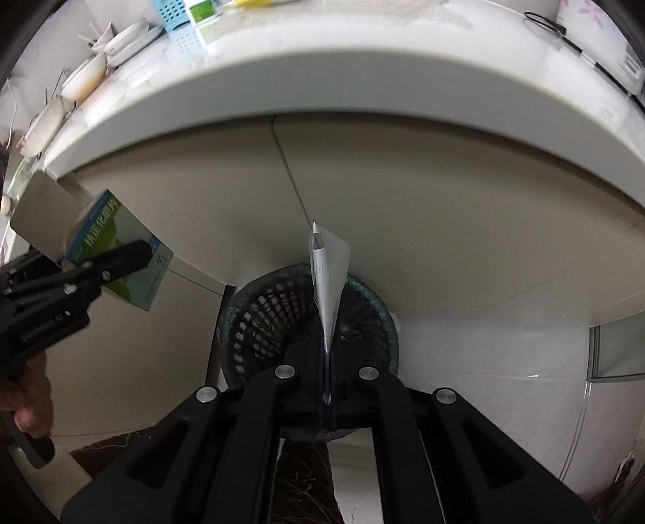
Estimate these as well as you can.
[INFO] lens-to-spot at (325,232) distance (millimetres): 116
[INFO] the spot at (450,356) z-depth (millimetres): 759
[INFO] camera-to-spot at (427,277) distance (millimetres): 377
